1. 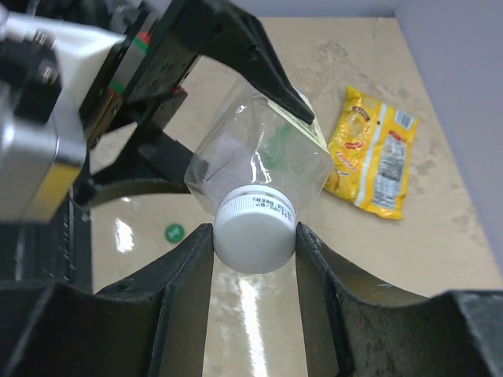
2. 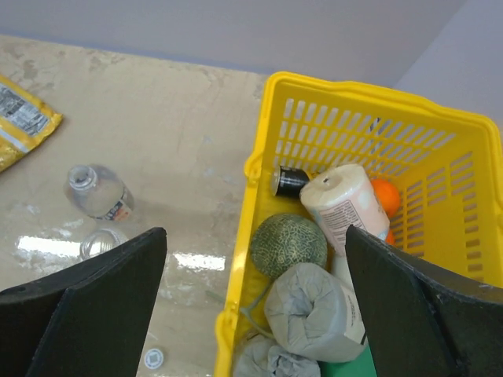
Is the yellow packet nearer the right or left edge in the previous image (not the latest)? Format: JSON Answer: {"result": "right"}
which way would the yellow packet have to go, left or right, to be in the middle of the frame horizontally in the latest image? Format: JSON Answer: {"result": "right"}
